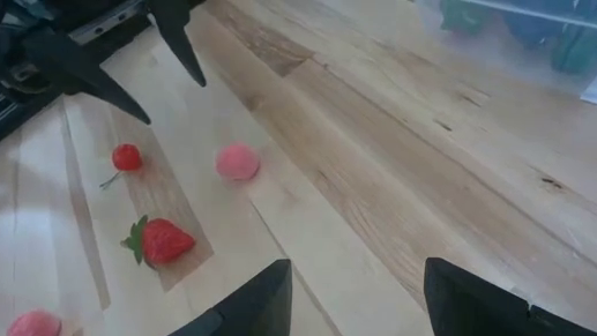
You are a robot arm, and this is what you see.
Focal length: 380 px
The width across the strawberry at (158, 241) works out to 35 millimetres.
